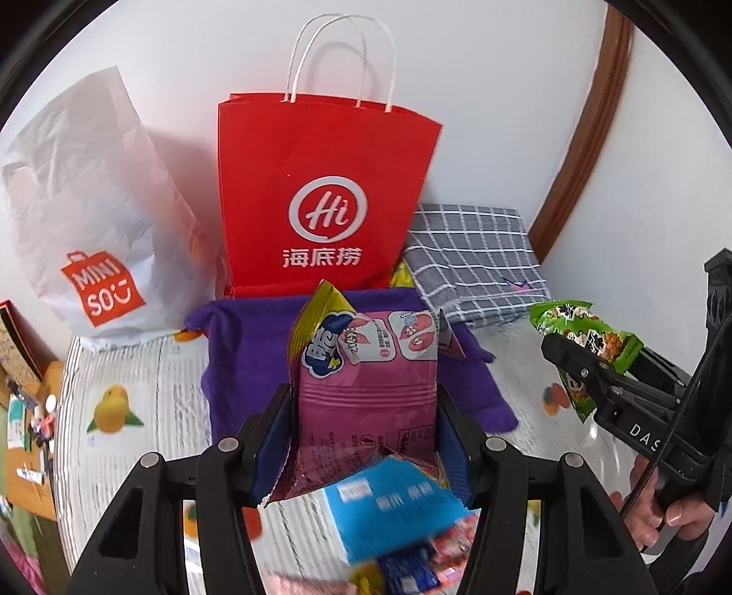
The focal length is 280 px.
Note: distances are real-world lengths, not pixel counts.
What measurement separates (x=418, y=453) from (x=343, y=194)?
25.6cm

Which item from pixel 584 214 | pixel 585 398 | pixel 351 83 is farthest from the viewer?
pixel 584 214

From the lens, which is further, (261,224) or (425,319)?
(261,224)

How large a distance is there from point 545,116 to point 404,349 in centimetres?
60.4

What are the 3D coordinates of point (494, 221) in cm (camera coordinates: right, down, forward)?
(27.2, -19.6, 50.2)

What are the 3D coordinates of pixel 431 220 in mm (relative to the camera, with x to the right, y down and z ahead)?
(123, -169, 459)

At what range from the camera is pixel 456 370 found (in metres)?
0.350

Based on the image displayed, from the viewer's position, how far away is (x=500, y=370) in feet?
1.259

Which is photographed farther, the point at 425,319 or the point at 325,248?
the point at 325,248

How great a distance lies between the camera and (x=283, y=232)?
28.7 centimetres

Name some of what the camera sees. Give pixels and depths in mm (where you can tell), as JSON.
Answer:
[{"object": "blue packet", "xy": [389, 508], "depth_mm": 188}, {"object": "pink snack bag", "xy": [366, 389], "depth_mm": 93}, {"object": "white wall", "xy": [481, 69]}, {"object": "table", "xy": [119, 458]}, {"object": "purple cloth bag", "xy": [247, 366], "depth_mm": 307}]

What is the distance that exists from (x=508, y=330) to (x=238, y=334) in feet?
1.404

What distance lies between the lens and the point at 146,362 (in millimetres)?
277

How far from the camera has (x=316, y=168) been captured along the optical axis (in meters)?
0.240

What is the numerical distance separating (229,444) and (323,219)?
262 millimetres

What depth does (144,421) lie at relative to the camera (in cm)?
22.9

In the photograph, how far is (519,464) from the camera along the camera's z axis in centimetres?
6.1

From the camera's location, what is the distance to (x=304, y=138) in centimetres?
21.2
